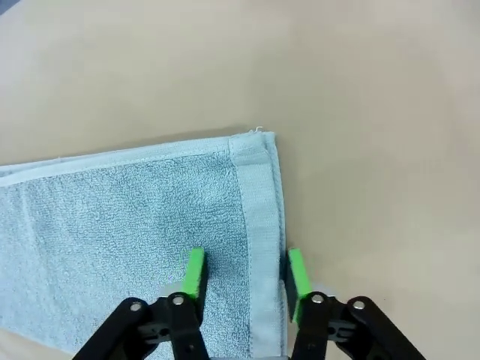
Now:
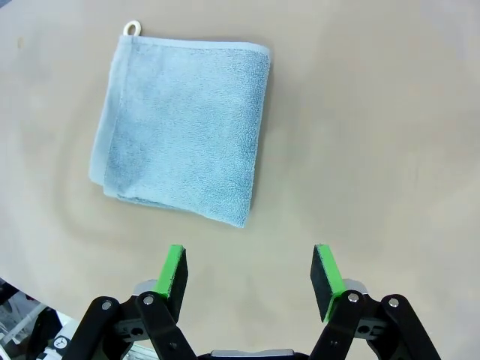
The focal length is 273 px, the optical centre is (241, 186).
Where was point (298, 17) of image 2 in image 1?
[101, 89]
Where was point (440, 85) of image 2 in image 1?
[372, 131]
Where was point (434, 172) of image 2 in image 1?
[378, 278]
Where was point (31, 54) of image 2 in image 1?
out of view
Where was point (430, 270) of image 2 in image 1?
out of view
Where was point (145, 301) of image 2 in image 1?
on the gripper
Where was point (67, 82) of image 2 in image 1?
out of view
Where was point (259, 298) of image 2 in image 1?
out of view
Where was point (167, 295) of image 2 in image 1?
on the gripper
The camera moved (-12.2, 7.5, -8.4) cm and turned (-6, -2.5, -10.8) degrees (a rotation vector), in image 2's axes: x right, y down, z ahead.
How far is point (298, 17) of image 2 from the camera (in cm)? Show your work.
Same point in image 1: (101, 89)
Lens distortion: too large to triangulate
Estimated depth ≈ 22.7 cm
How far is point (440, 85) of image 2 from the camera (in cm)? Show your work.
Same point in image 1: (372, 131)
Lens distortion: too large to triangulate
Estimated depth ≈ 21.5 cm
